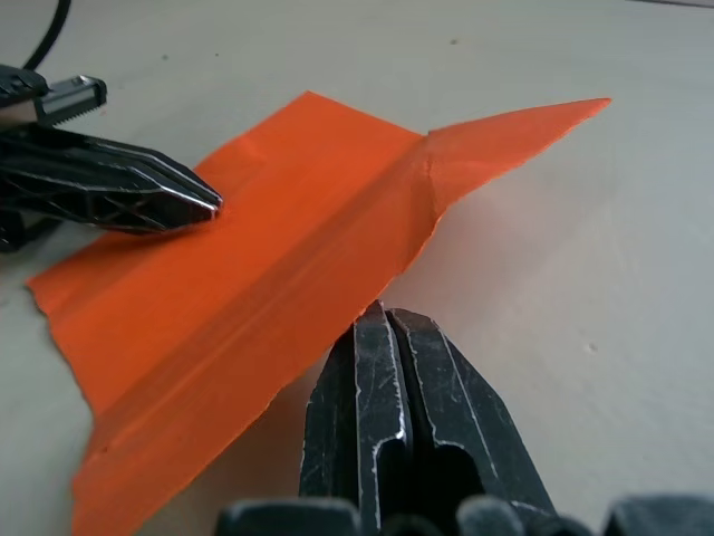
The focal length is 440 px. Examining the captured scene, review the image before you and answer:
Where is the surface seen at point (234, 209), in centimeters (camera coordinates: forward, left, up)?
(17.6, 5.0, 2.2)

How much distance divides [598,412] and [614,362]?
0.048ft

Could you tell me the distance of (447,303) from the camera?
4.97 inches

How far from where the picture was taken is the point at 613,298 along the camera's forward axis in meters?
0.121

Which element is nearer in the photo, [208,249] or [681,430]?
[681,430]

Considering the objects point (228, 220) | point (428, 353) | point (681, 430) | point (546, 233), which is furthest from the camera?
point (228, 220)

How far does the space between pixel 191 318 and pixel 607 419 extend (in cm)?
12.1

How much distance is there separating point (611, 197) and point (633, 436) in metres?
0.075

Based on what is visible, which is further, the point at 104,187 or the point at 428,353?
the point at 104,187

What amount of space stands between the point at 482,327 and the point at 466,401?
0.196 ft

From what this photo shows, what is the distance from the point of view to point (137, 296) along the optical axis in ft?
0.511

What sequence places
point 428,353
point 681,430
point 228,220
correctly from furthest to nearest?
point 228,220 > point 681,430 > point 428,353

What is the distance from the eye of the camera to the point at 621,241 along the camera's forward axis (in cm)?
13.0

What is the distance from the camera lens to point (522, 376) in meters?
0.112

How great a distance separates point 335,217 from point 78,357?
0.099 metres

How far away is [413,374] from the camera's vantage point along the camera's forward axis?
6.8 centimetres

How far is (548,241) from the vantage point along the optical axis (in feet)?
0.438

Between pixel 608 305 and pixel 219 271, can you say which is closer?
pixel 608 305

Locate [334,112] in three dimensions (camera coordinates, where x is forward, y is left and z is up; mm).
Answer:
(203, 11, 71)

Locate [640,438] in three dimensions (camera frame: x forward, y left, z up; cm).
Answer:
(9.9, -6.5, -4.0)

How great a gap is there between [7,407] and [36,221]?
0.086 m

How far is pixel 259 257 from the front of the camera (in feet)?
0.511

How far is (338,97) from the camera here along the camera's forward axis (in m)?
0.209
